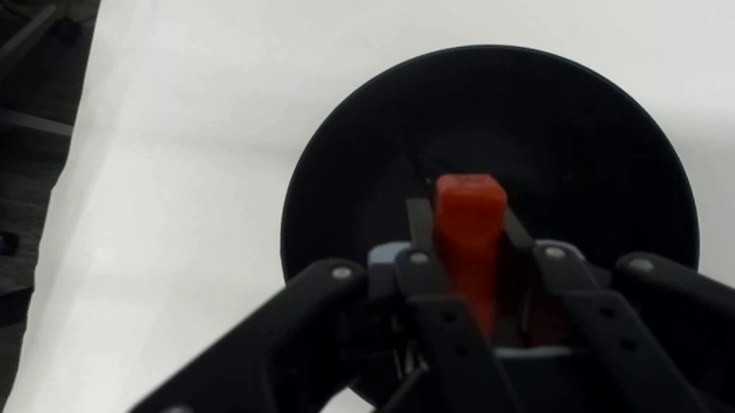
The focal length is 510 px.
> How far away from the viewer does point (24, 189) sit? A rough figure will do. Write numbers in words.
One hundred forty centimetres.
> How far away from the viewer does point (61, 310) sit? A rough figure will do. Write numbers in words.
Thirty-three centimetres.
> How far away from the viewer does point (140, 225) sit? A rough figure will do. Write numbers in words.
Thirty-three centimetres.
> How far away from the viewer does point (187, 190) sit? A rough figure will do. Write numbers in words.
Thirty-three centimetres.
